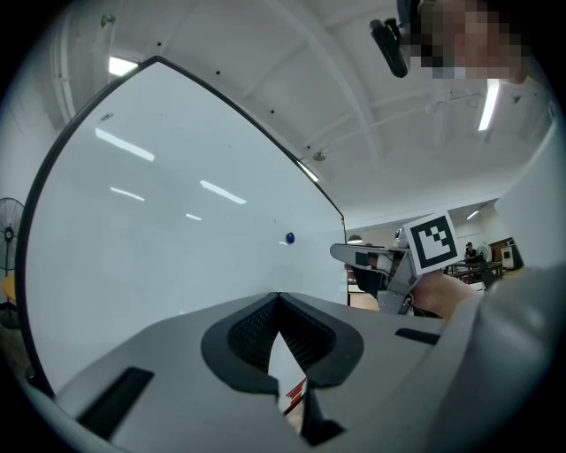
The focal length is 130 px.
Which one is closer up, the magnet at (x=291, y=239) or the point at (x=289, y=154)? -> The magnet at (x=291, y=239) is closer.
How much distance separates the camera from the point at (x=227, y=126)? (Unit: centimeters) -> 24.2cm, roughly.
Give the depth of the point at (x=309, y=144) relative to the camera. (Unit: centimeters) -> I'd estimate 257.0cm.
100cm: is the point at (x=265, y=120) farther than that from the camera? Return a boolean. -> true
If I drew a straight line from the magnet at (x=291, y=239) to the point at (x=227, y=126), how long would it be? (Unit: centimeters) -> Approximately 31.3cm.
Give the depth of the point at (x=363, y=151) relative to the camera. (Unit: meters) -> It's about 2.536m away.
